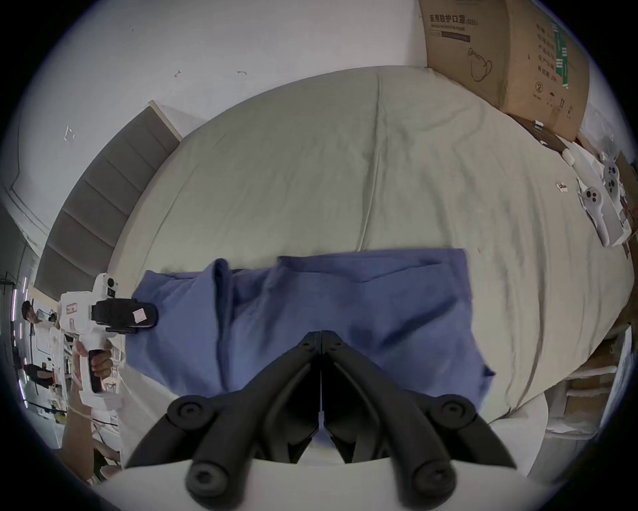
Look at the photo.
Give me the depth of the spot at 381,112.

That's 30.6cm.

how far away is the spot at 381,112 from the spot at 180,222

Just about 47.9cm.

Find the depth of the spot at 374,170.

Roughly 23.3cm.

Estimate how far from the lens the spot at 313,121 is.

34.8cm, roughly.

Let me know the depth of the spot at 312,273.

I'd say 18.1cm.

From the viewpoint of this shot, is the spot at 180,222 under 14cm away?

nope

